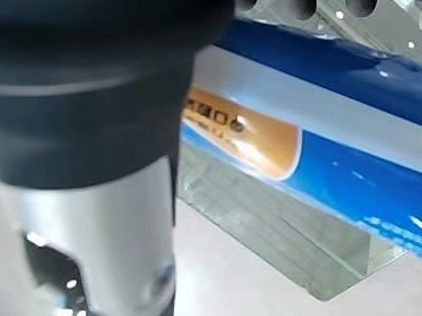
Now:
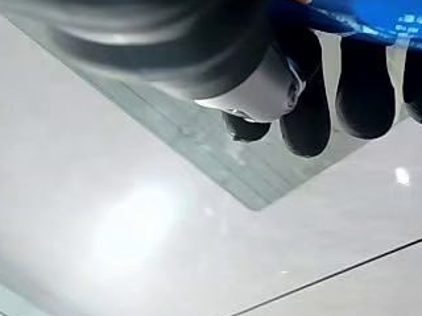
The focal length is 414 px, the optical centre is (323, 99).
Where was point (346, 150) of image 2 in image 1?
hidden
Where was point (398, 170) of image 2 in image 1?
out of view
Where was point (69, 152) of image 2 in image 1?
hidden
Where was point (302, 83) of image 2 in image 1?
on the gripper
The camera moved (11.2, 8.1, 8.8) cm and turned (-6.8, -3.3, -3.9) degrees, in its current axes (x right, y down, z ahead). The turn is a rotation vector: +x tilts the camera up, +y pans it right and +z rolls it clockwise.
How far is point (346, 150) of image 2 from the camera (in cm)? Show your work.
Match in image 1: hidden, so can't triangulate
Depth by eye ≈ 55.5 cm
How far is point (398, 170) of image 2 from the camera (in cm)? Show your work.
Match in image 1: out of view, so can't triangulate
Depth by eye ≈ 54.6 cm
